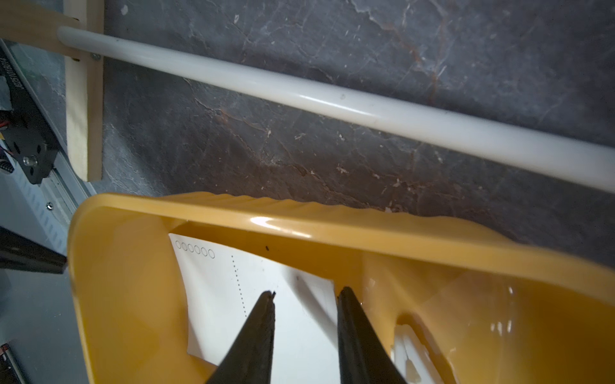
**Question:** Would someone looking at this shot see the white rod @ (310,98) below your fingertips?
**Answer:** no

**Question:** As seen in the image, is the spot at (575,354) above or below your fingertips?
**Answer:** below

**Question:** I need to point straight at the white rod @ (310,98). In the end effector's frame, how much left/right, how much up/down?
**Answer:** 0.3 cm right, 7.7 cm up

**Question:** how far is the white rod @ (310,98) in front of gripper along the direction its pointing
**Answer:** 4.5 cm

